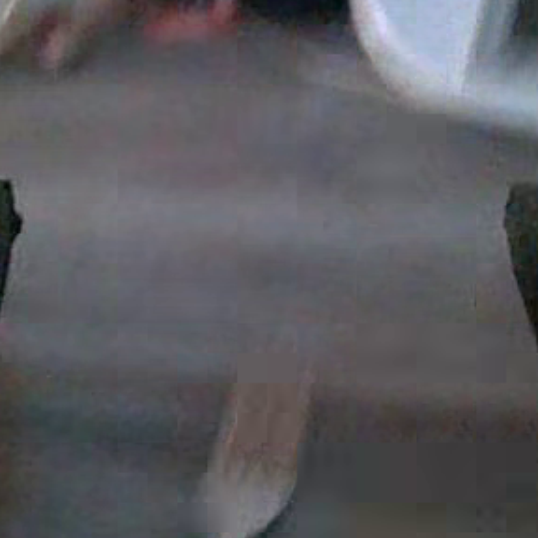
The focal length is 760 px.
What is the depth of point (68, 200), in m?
0.348
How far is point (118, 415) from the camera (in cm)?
23.3
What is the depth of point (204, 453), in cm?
22.0
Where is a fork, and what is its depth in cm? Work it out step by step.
Pixel: (245, 466)
Endpoints: (200, 489), (287, 504)
Apparent size = √((287 - 200)² + (504 - 489)²) = 88 px
Actual size ≈ 2.4 cm
Distance from the camera = focal length × actual size / apparent size = 760 × 2.4 / 88 = 20.7 cm
